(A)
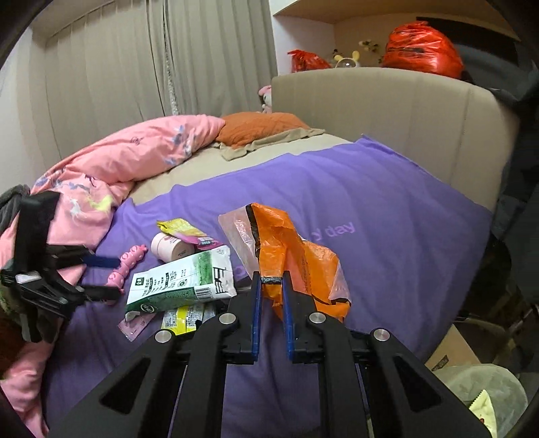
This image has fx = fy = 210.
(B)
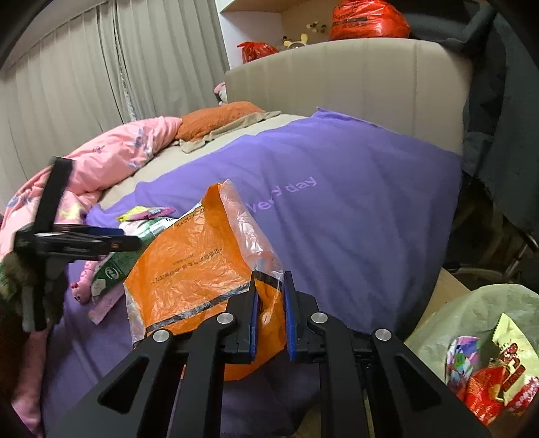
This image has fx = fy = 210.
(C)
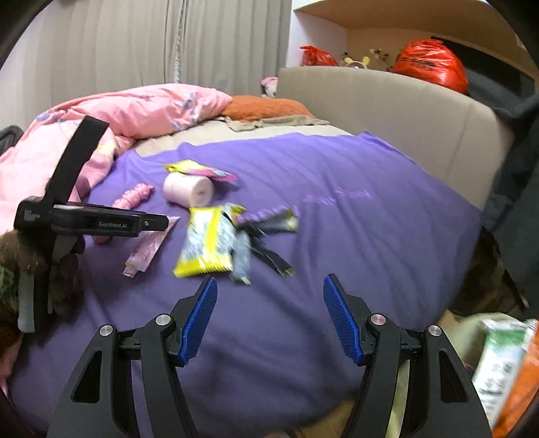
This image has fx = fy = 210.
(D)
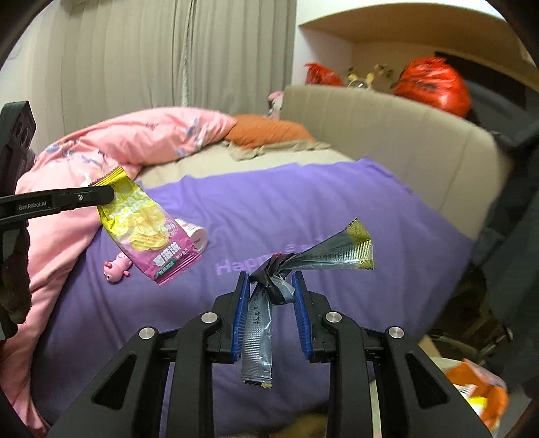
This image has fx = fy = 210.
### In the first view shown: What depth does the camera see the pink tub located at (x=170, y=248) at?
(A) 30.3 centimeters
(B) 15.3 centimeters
(A) 30.3 centimeters

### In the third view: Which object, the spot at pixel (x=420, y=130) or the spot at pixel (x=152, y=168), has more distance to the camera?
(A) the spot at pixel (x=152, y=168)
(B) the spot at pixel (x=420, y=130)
(B) the spot at pixel (x=420, y=130)

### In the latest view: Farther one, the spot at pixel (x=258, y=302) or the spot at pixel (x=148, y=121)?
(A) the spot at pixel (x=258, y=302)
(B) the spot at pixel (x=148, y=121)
(B) the spot at pixel (x=148, y=121)

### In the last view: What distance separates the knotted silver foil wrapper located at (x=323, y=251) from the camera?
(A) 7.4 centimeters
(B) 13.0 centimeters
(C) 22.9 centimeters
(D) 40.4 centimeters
(B) 13.0 centimeters

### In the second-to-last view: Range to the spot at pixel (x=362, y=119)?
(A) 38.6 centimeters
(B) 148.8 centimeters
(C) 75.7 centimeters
(C) 75.7 centimeters

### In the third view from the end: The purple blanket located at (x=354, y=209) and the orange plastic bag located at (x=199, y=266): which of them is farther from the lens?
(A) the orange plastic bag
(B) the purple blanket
(B) the purple blanket

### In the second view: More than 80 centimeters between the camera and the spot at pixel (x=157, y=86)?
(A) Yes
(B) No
(A) Yes

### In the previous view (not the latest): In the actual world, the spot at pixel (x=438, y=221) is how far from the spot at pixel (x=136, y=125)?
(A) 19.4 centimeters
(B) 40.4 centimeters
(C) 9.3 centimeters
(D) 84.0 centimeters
(D) 84.0 centimeters

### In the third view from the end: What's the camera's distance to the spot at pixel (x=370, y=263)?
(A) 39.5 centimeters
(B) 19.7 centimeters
(B) 19.7 centimeters

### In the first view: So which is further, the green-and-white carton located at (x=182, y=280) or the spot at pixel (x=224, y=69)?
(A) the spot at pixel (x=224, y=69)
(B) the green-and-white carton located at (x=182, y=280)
(A) the spot at pixel (x=224, y=69)

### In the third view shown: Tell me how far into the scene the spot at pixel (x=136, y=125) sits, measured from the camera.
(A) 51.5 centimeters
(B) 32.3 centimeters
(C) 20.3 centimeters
(A) 51.5 centimeters

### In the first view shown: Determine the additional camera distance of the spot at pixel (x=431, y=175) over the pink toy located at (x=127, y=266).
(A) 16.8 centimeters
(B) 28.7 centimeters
(A) 16.8 centimeters

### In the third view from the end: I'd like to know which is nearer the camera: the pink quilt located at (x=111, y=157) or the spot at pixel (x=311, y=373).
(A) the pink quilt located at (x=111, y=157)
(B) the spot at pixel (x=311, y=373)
(B) the spot at pixel (x=311, y=373)

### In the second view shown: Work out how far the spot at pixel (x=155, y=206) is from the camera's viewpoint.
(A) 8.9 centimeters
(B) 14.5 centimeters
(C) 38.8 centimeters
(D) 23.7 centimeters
(C) 38.8 centimeters

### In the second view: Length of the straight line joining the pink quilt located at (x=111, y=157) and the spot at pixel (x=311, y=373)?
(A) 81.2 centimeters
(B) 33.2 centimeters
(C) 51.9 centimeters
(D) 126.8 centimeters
(A) 81.2 centimeters

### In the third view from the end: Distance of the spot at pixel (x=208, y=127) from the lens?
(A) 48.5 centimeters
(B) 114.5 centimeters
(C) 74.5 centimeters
(C) 74.5 centimeters

